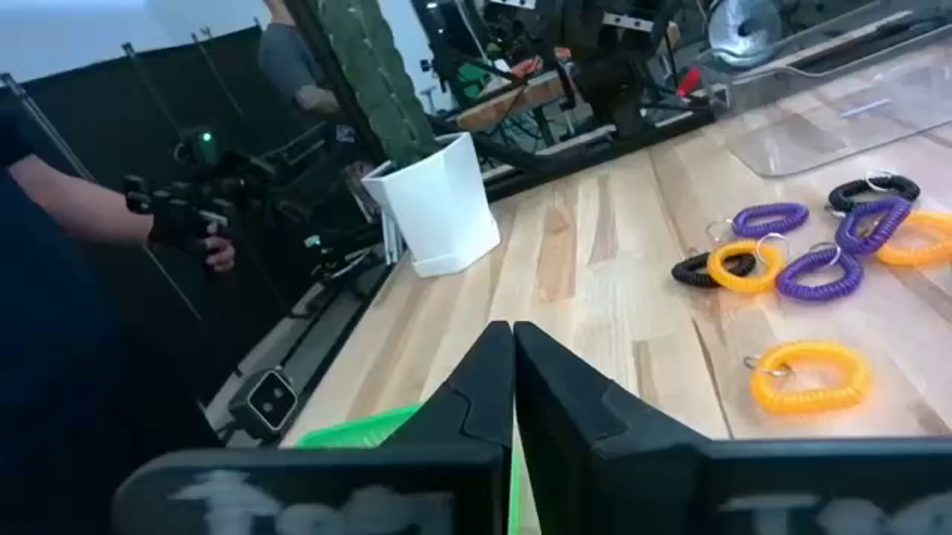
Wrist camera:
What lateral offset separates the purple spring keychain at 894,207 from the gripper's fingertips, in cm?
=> 26.8 right
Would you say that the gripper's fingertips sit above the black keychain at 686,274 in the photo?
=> No.
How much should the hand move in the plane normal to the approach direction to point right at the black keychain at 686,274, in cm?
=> 15.6 right, then 8.3 down
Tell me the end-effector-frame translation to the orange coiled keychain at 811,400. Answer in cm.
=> 16.4 right, then 9.6 down, then 11.1 forward
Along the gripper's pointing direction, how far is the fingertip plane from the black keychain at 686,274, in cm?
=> 25.6
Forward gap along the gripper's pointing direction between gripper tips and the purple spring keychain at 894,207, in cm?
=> 21.5
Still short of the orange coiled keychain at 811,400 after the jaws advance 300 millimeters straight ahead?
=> No.
